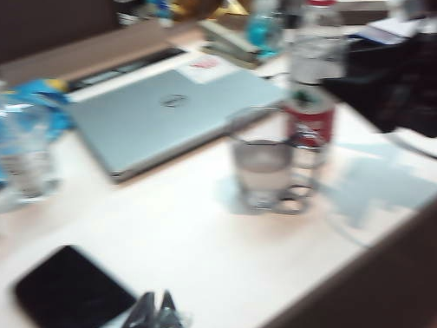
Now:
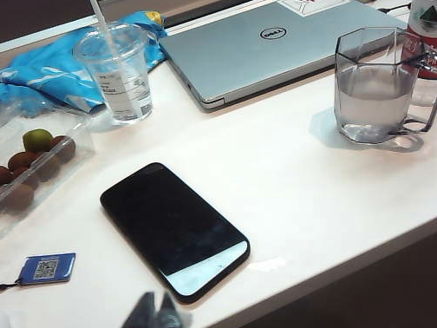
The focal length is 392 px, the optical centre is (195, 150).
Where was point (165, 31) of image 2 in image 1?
[68, 97]
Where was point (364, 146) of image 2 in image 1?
[261, 210]
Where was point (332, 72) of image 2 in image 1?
[229, 140]
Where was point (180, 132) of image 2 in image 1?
[91, 206]
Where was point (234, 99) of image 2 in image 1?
[142, 168]
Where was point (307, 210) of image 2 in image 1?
[216, 279]
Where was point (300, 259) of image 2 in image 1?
out of view
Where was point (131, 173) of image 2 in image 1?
[41, 258]
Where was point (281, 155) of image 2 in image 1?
[190, 224]
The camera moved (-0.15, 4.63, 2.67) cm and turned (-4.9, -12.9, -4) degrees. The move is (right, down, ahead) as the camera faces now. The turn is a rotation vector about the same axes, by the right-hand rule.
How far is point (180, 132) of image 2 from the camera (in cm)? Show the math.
Same point in image 1: (91, 206)
Lens distortion: small
Without the rotation = (91, 206) rotated by (4.9, 12.9, 4) degrees = (180, 167)
Disparity in y = 167 − 132 = 35 px
Pixels from centre = 167 − 150 = 17 px
Depth = (focal length × move down − pixels from centre × move ahead) / disparity = (392 × 4.63 − 17 × 2.67) / 35 = (1814.96 − 45.39) / 35 = 1769.57 / 35 = 50.6 cm
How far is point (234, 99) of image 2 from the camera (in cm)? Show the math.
Same point in image 1: (142, 168)
Lens distortion: small
Without the rotation = (142, 168) rotated by (4.9, 12.9, 4) degrees = (231, 134)
Disparity in y = 134 − 99 = 35 px
Pixels from centre = 134 − 150 = -16 px
Depth = (focal length × move down − pixels from centre × move ahead) / disparity = (392 × 4.63 − (-16) × 2.67) / 35 = (1814.96 − (-42.72)) / 35 = 1857.68 / 35 = 53.1 cm
